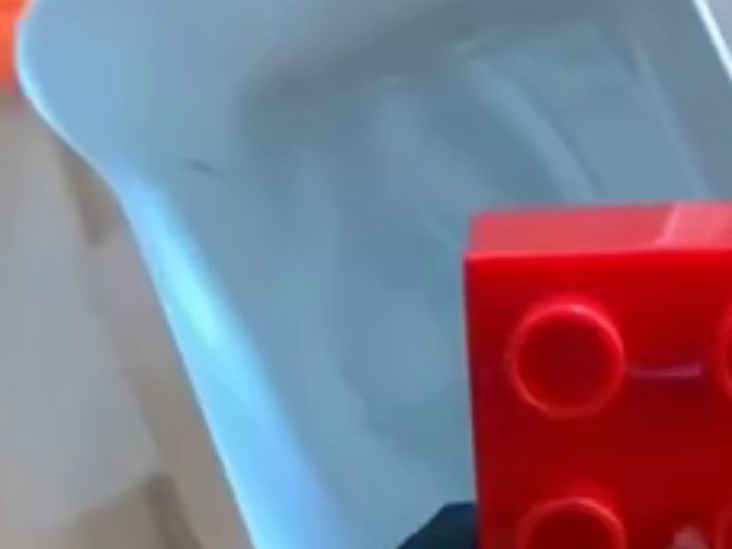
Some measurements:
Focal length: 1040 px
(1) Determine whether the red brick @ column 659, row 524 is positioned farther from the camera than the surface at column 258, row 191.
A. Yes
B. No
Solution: B
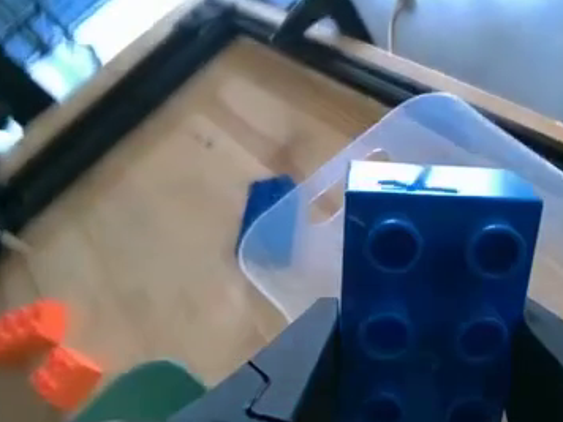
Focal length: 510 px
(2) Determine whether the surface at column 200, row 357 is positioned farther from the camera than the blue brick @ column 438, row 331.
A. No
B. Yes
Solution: B
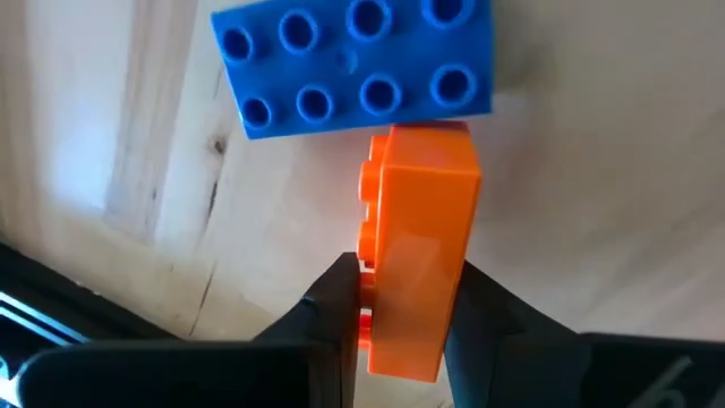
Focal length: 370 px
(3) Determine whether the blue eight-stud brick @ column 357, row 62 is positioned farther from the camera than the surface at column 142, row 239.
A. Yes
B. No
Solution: B
